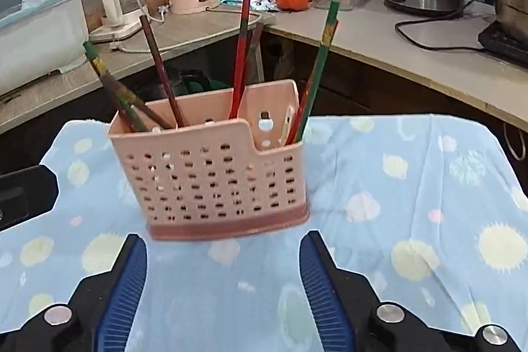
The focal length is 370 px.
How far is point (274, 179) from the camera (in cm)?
36.6
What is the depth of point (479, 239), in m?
0.32
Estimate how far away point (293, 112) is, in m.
0.37
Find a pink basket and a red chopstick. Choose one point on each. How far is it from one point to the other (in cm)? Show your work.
Pink basket: pixel (219, 177), depth ≈ 35.9 cm
Red chopstick: pixel (238, 96), depth ≈ 36.4 cm
Difference across the image ≈ 8.1 cm
Depth difference = 36.4 - 35.9 = 0.5 cm
Straight-line distance = √(difference across the image² + depth difference²) = √(8.1² + 0.5²) = 8.1 cm
